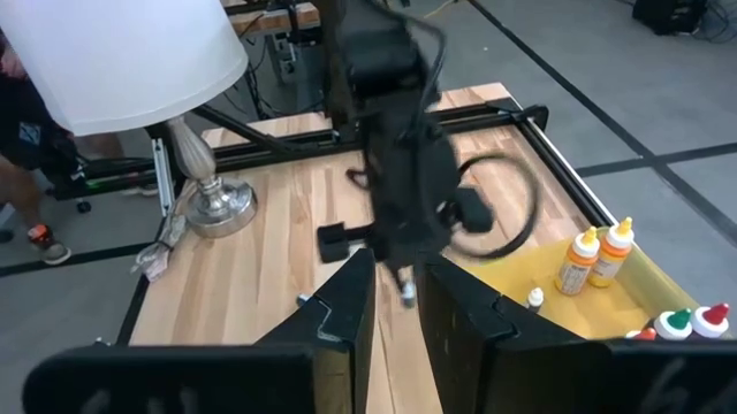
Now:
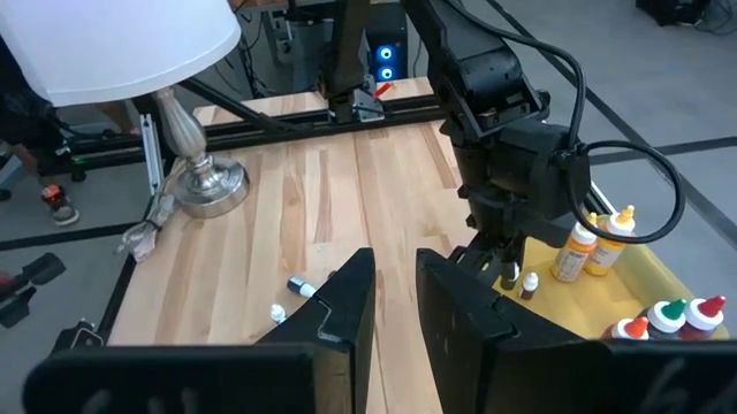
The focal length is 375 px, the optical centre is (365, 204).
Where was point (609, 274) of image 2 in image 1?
[612, 285]
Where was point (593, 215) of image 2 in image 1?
[593, 228]
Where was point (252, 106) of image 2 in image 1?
[259, 128]
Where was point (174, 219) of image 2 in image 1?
[185, 239]
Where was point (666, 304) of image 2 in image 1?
[671, 313]
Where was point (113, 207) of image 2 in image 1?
[122, 228]
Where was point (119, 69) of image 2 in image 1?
[135, 100]
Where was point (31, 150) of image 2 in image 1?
[47, 175]
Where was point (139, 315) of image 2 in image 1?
[153, 334]
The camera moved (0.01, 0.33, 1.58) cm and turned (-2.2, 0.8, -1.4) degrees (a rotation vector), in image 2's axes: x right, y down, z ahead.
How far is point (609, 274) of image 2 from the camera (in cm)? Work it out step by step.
In image 1: (612, 285)
Lens distortion: small
With the camera's turn undone = (612, 285) rotated by (2.2, -0.8, 1.4) degrees = (601, 275)
Disparity in x = 601 - 609 = -8 px, too small to triangulate
Depth by eye ≈ 50.9 cm
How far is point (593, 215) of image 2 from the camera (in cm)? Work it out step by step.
In image 1: (593, 228)
Lens distortion: small
With the camera's turn undone = (593, 228) rotated by (2.2, -0.8, 1.4) degrees = (585, 219)
Disparity in x = 585 - 593 = -8 px, too small to triangulate
Depth by eye ≈ 43.6 cm
